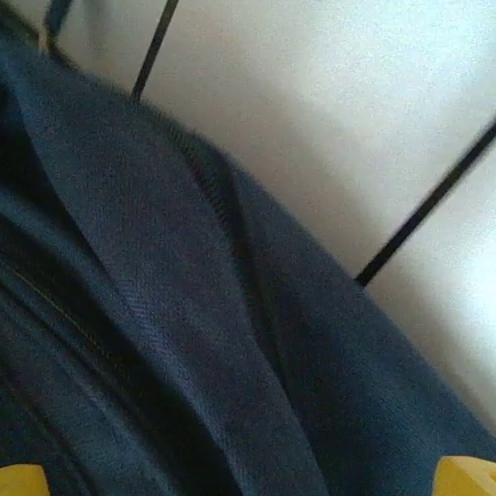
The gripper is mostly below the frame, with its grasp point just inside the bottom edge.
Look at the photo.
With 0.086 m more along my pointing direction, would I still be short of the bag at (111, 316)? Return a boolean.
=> False
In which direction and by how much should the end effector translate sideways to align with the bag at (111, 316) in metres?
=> Left 0.033 m.
